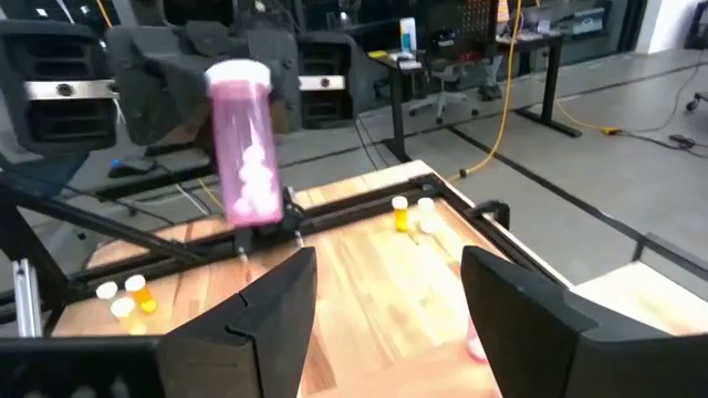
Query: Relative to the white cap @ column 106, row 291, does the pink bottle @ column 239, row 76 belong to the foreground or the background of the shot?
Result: The foreground
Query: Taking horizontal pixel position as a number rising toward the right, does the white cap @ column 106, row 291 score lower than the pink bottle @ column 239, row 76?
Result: Yes
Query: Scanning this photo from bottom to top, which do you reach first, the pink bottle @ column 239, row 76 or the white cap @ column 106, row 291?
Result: The white cap
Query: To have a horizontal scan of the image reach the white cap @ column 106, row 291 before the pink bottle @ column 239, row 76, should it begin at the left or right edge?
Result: Left
